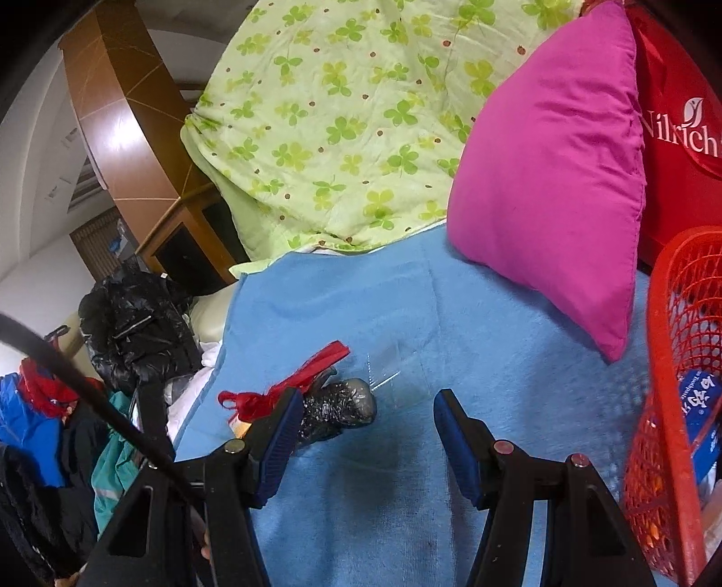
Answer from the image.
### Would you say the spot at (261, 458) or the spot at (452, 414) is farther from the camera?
the spot at (452, 414)

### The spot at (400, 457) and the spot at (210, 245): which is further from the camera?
the spot at (210, 245)

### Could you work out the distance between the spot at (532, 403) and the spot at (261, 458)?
224 mm

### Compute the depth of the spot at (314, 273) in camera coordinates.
626 mm

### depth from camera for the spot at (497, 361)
253 mm

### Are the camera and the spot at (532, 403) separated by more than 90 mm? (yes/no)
yes

